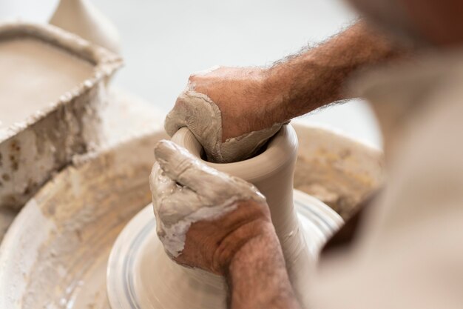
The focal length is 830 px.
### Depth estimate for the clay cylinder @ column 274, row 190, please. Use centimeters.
That's 78.2 cm.

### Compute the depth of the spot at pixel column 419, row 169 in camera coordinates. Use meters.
About 0.567 m from the camera.

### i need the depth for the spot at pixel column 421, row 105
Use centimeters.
Its depth is about 57.7 cm.

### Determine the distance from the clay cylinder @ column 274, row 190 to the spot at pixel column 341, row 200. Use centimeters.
Roughly 31.9 cm in a straight line.

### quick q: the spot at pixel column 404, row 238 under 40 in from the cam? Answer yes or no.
yes

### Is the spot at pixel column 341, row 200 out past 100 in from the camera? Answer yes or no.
no

